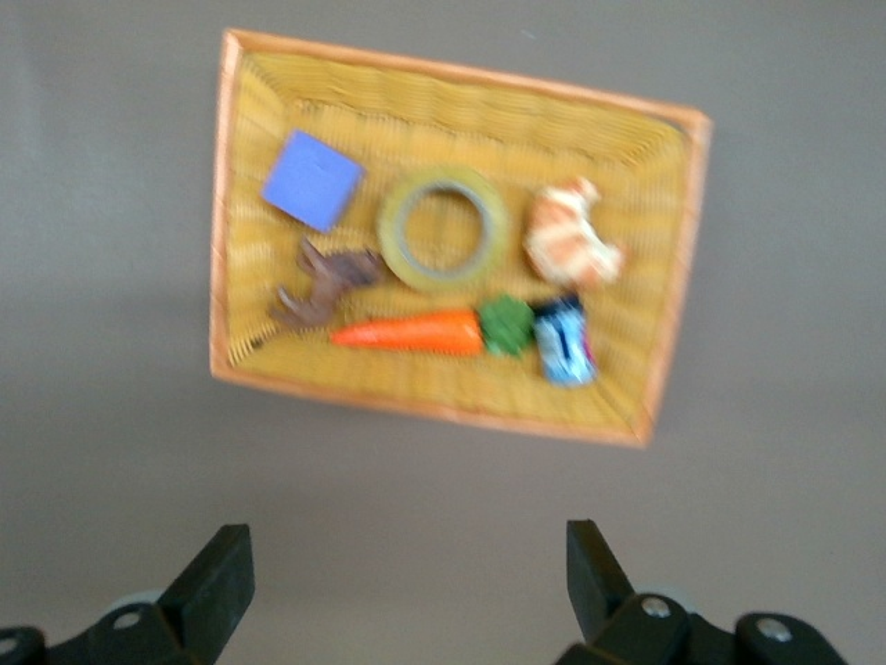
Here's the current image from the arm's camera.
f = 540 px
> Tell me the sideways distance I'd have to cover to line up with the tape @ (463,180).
right by 3 centimetres
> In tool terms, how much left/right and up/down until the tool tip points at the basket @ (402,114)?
left by 3 centimetres / up by 22 centimetres
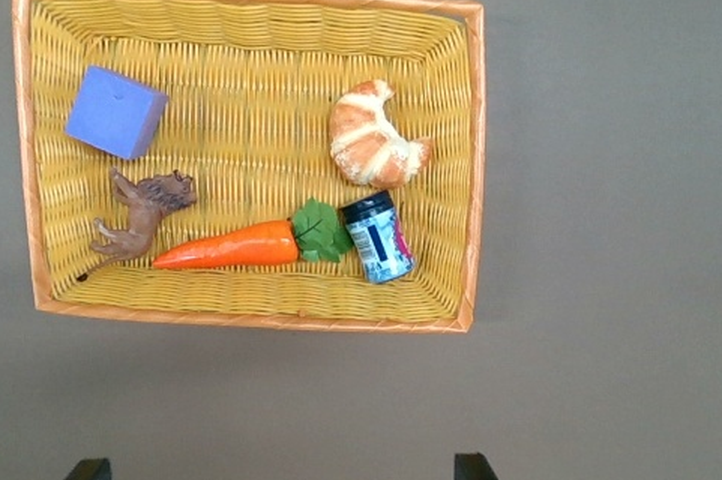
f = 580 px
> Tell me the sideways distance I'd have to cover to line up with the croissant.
right by 5 centimetres
